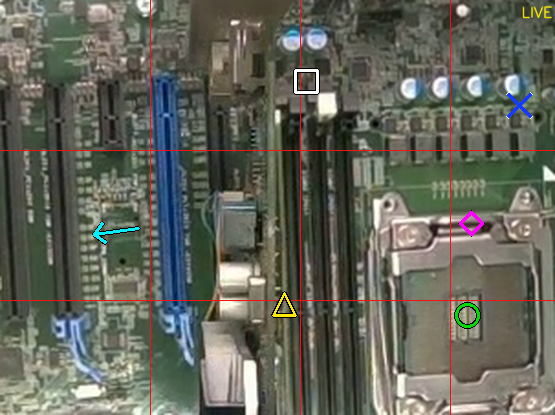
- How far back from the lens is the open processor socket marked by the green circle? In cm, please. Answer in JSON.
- {"result_cm": 30}
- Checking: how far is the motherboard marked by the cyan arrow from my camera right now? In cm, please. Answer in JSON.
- {"result_cm": 28}
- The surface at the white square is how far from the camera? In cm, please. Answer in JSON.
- {"result_cm": 29}
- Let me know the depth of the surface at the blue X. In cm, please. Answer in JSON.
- {"result_cm": 30}
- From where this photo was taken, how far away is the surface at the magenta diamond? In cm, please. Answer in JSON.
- {"result_cm": 29}
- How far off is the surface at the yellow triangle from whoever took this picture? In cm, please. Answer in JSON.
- {"result_cm": 28}
